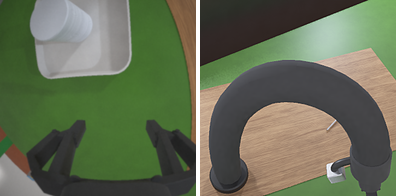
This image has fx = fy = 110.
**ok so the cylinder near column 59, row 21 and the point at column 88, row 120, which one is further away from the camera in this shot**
The point at column 88, row 120 is more distant.

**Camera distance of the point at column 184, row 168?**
Maybe 0.210 meters.

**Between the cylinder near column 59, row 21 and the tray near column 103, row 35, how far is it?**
It comes to 0.076 meters.

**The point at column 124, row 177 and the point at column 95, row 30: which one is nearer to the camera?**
That would be the point at column 95, row 30.

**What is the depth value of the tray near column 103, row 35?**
Depth: 0.144 meters.

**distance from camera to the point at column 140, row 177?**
It's 0.258 meters away.

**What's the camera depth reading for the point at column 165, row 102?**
Depth: 0.161 meters.

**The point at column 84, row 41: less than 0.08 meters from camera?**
Nope.

